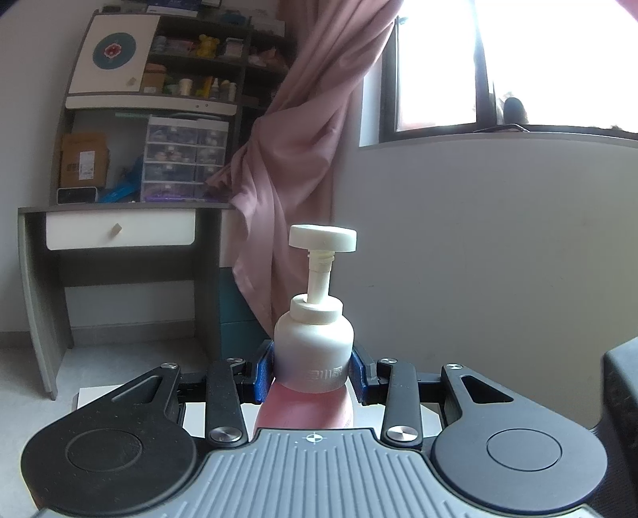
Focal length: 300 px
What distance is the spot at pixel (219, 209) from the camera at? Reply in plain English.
The range from the camera to the spot at pixel (219, 209) is 134.6 centimeters.

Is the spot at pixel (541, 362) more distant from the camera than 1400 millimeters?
no

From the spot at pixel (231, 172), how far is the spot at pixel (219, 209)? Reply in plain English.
A string stretched from the spot at pixel (231, 172) to the spot at pixel (219, 209) would measure 22.3 centimeters.

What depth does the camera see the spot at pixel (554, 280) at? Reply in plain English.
In camera coordinates, the spot at pixel (554, 280) has a depth of 54.4 centimeters.

